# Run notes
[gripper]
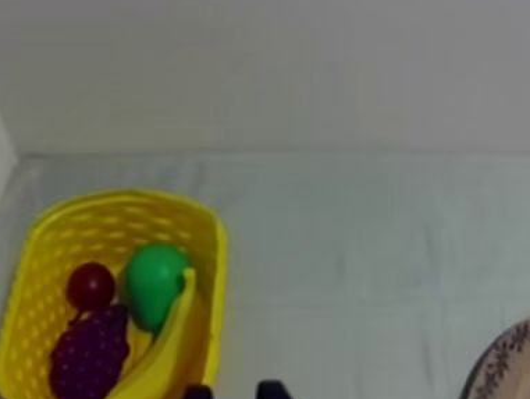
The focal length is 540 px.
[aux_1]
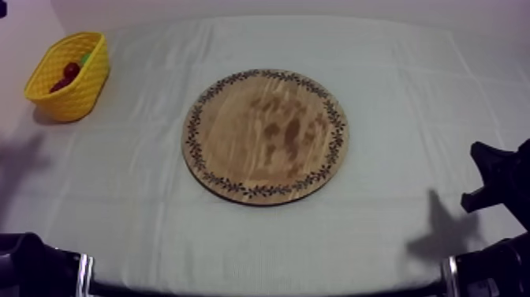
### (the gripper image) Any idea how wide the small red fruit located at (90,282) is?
About 4.8 centimeters

